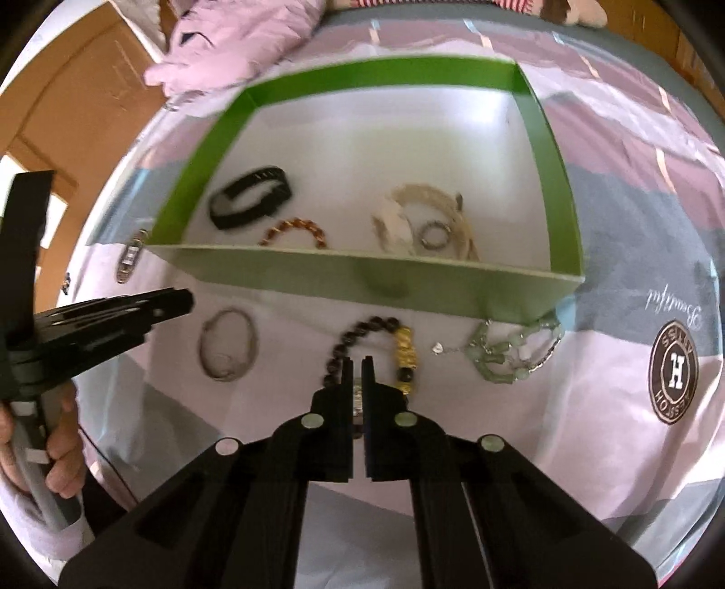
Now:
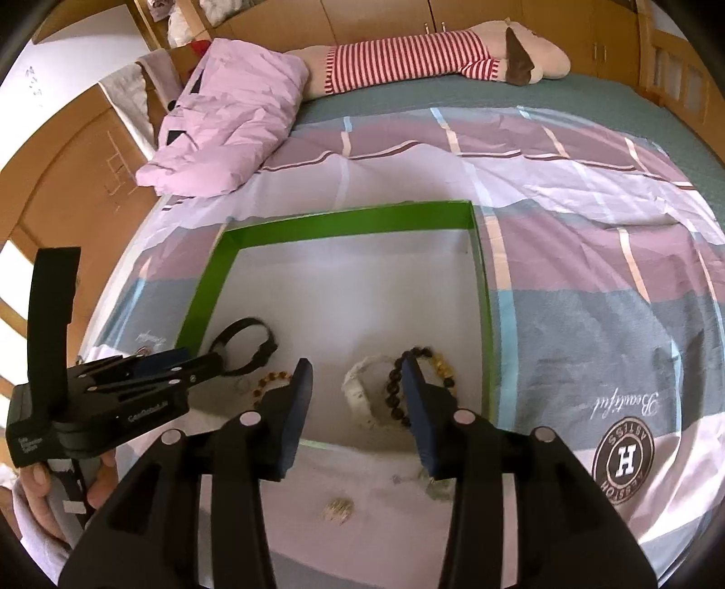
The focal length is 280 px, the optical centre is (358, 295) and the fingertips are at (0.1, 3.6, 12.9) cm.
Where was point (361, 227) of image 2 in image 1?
[400, 77]
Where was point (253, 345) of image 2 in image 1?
[262, 187]
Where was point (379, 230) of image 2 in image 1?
[419, 82]
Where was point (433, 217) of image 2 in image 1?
[478, 75]
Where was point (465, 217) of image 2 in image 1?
[511, 78]
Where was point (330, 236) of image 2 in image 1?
[364, 87]
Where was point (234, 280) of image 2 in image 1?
[248, 137]
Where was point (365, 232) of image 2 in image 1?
[404, 83]
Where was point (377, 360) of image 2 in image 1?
[420, 190]
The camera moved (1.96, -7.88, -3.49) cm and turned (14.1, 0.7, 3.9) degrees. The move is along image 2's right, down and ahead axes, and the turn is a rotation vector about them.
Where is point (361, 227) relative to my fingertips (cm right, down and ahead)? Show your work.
In image 1: (400, 77)
Lens distortion: too large to triangulate
Estimated depth ≈ 27.2 cm
Right of the camera = (x - centre x) · depth / focal length = (361 - 358) · 27.2 / 280 = 0.3 cm
Down from the camera = (y - centre y) · depth / focal length = (227 - 295) · 27.2 / 280 = -6.6 cm
Offset = (right, down, depth) - fingertips = (0.3, -6.6, 27.2) - (0.1, 3.6, 12.9) = (0.2, -10.2, 14.3) cm
Is that point where the fingertips would close? no
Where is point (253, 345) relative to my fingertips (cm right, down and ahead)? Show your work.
In image 1: (262, 187)
Lens distortion: too large to triangulate
Estimated depth ≈ 28.9 cm
Right of the camera ≈ -11.5 cm
Down from the camera ≈ 5.5 cm
Offset = (right, down, depth) - fingertips = (-11.5, 5.5, 28.9) - (0.1, 3.6, 12.9) = (-11.6, 1.9, 16.0) cm
Is that point where the fingertips would close? no
